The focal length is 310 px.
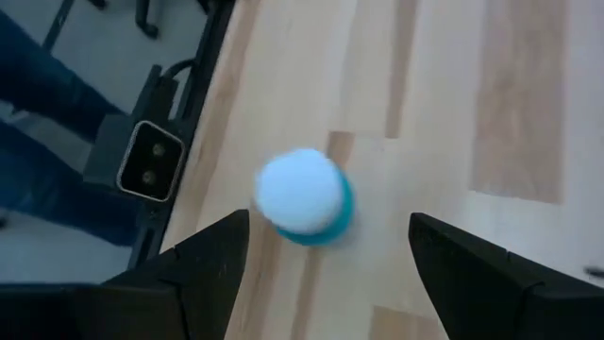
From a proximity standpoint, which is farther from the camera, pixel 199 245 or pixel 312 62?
pixel 312 62

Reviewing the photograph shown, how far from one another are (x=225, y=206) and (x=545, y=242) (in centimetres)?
18.6

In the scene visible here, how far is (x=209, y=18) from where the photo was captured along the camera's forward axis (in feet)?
0.805

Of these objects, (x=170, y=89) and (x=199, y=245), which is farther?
(x=170, y=89)

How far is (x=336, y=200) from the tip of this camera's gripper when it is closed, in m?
0.019

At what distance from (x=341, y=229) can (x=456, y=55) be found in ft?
0.503

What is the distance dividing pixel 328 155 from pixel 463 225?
3.47 inches

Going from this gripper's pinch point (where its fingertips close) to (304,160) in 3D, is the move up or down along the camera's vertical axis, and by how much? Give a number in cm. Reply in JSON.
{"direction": "up", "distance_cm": 2.2}

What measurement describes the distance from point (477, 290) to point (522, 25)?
20.0 centimetres

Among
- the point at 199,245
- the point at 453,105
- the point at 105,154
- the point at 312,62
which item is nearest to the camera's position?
the point at 199,245

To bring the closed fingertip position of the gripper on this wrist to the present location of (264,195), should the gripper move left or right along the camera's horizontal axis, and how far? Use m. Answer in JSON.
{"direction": "left", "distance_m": 0.022}

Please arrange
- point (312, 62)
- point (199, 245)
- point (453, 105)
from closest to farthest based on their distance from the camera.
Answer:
point (199, 245) < point (453, 105) < point (312, 62)

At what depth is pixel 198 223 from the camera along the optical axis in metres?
0.203

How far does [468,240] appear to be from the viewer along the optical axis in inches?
3.17

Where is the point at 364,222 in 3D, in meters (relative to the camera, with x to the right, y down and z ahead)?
(0.037, 0.030, 0.183)

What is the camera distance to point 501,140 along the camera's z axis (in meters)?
0.179

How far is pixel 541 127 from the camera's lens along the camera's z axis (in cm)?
17.7

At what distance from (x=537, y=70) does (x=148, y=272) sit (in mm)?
229

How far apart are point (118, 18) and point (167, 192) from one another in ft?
3.979

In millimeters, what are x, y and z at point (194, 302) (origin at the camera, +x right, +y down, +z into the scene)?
(-23, 28, 66)

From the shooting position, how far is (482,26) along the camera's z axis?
0.199 metres

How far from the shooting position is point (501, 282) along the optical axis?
0.207 ft

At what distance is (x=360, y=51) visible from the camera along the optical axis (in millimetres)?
212

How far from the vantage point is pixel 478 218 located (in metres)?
0.171

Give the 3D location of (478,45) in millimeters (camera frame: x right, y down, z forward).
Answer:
(113, -82, 196)

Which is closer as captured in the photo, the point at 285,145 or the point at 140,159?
the point at 140,159

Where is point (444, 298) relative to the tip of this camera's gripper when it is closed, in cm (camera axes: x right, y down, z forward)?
(2.9, 1.6, -2.5)
